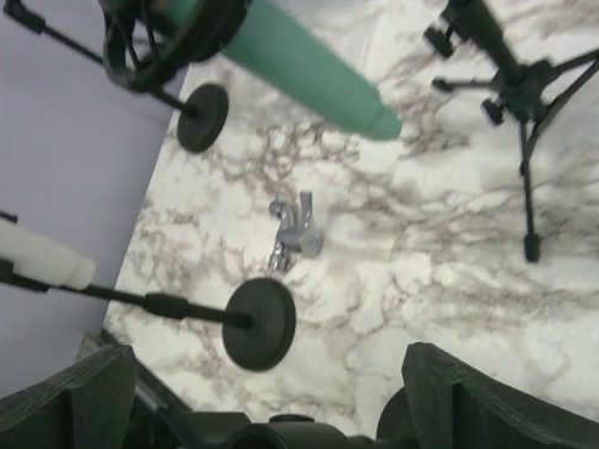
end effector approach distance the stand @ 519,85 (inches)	9
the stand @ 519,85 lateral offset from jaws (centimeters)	17 to the right
